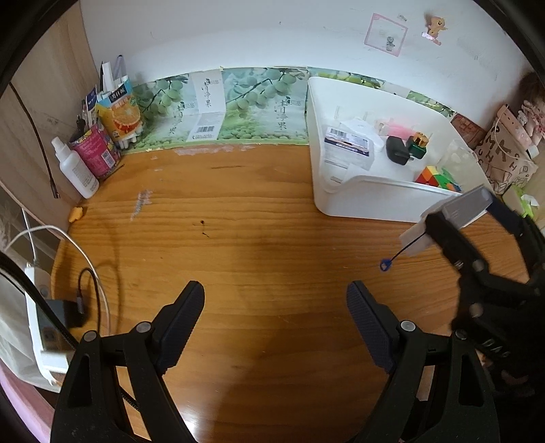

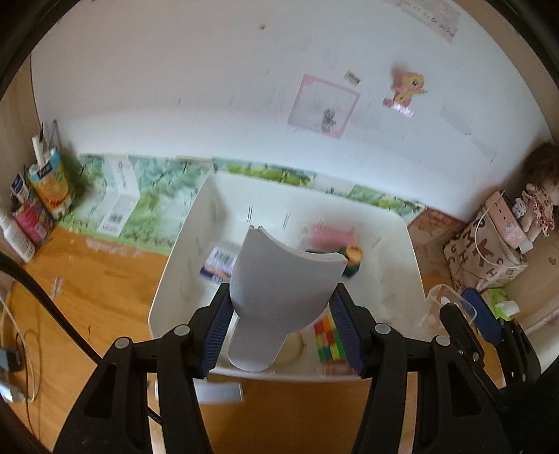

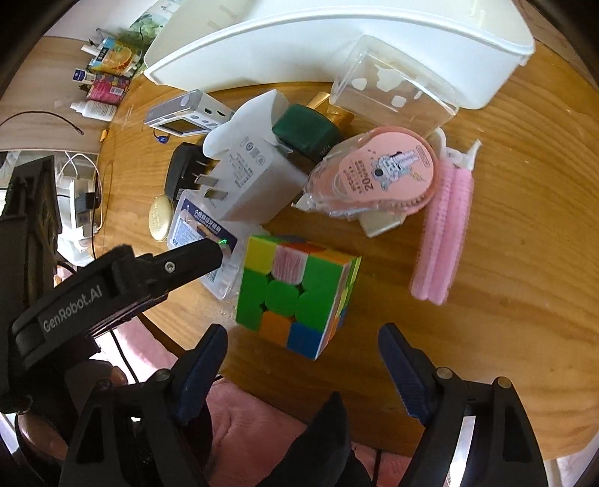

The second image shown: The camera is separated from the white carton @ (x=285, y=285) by 10 cm.
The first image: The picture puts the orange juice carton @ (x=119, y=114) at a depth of 25 cm.
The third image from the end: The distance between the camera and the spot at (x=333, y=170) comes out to 29 cm.
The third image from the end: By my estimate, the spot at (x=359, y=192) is 20 cm from the camera.
